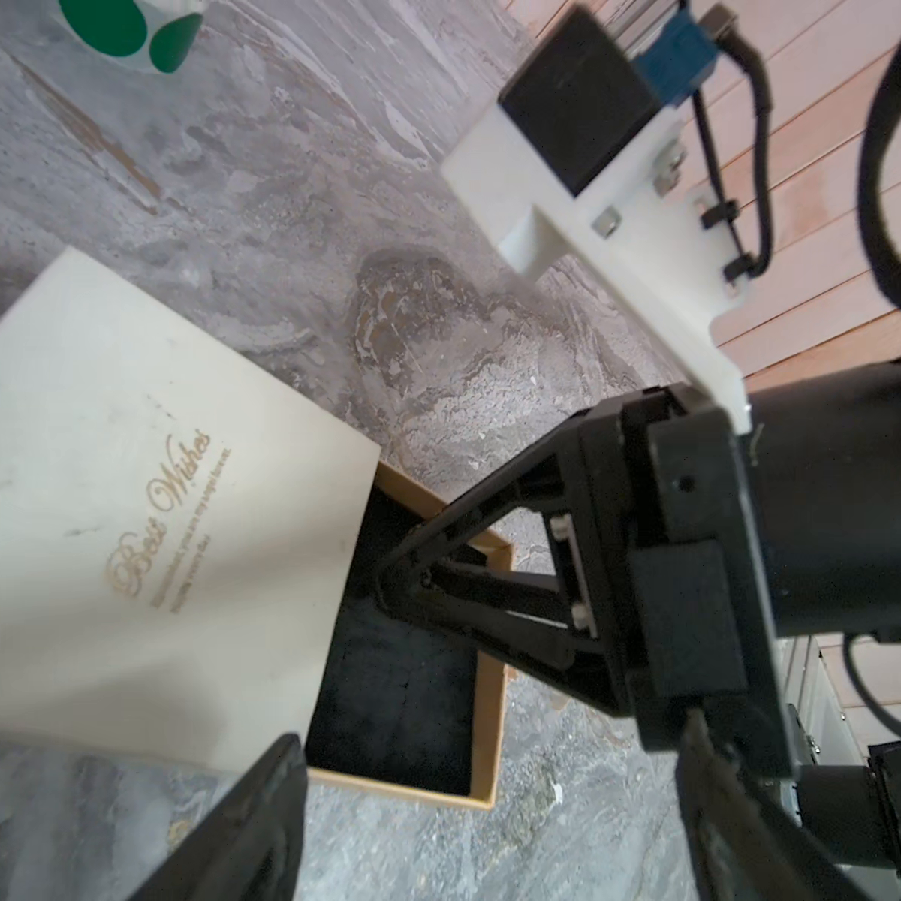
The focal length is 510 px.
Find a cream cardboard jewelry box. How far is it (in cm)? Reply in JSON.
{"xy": [72, 574], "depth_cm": 9.8}
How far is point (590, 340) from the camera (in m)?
0.41
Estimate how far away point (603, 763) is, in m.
0.26
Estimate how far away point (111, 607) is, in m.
0.10
